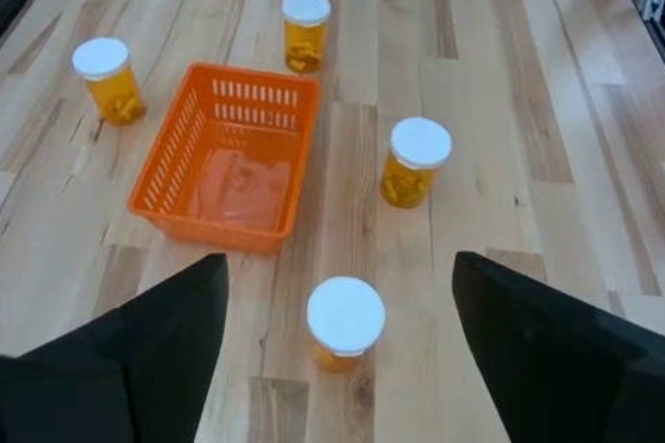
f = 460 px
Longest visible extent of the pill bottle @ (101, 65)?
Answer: About 76 millimetres.
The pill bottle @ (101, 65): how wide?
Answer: About 38 millimetres.
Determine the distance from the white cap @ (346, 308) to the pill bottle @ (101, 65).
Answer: About 277 millimetres.
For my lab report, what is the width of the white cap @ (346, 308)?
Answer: About 45 millimetres.
